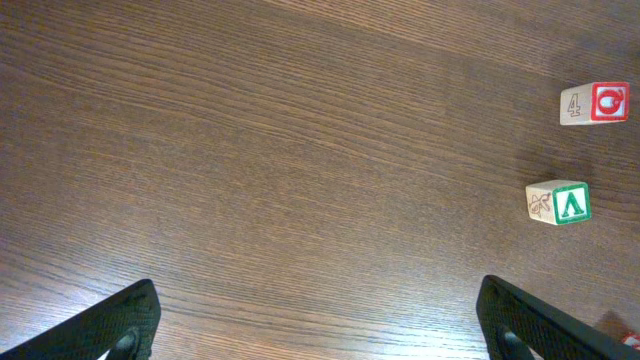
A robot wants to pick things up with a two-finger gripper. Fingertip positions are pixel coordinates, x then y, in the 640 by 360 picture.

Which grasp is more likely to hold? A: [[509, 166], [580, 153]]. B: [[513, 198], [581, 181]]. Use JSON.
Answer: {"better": "B", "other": "misses"}

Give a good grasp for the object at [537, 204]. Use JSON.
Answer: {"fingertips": [[539, 168], [558, 231]]}

